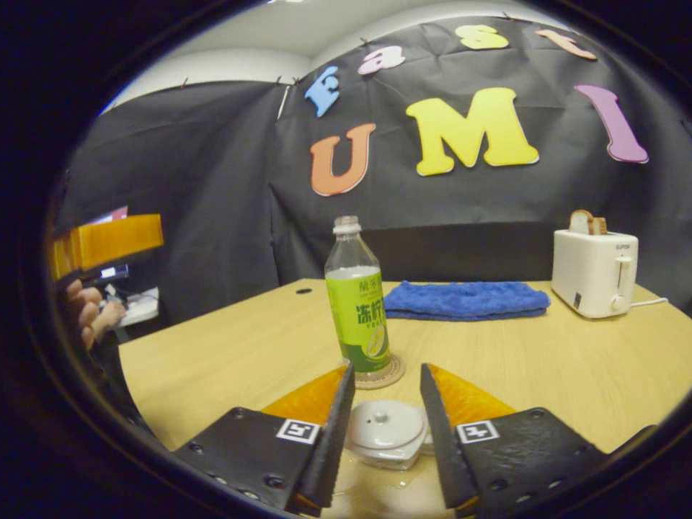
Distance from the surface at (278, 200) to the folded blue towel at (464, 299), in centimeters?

92.5 centimetres.

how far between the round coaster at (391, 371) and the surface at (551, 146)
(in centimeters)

66.1 centimetres.

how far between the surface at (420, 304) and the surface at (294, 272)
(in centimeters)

71.9 centimetres.

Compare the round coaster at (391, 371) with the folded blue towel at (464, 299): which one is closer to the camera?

The round coaster.

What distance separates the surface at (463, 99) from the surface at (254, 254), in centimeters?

106.6 centimetres.

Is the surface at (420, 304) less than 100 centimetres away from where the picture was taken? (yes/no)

Yes.

